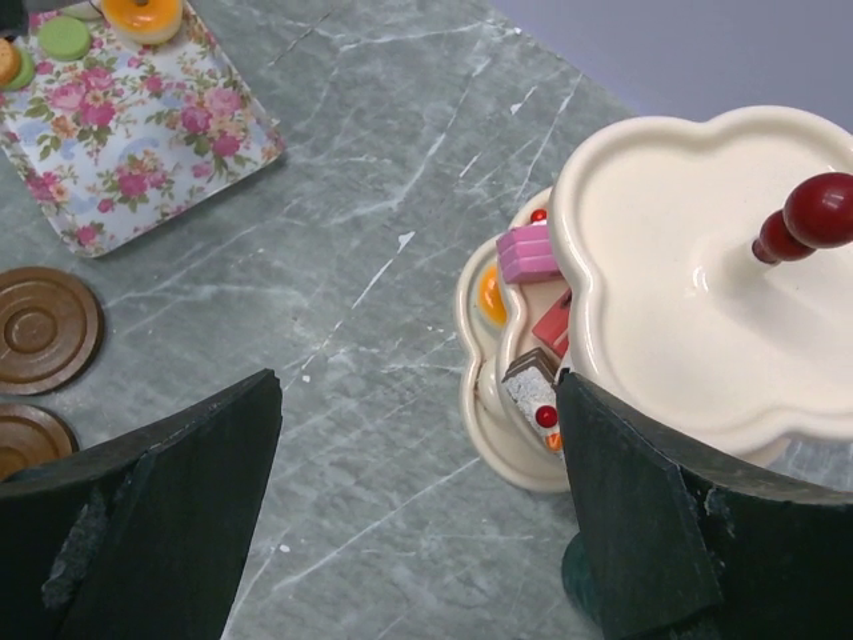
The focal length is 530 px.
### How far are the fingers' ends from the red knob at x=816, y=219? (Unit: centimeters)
17.1 centimeters

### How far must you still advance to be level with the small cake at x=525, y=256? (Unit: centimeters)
17.1 centimeters

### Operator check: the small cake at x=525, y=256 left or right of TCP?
Right

